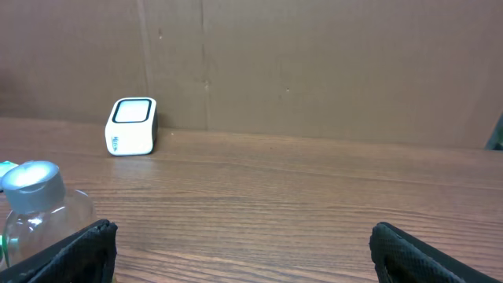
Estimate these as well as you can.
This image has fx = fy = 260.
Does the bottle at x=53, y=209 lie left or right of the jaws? Left
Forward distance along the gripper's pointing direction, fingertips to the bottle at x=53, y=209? 6.9 centimeters
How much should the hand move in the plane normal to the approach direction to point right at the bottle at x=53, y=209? Left by 13.9 centimeters, down by 4.7 centimeters
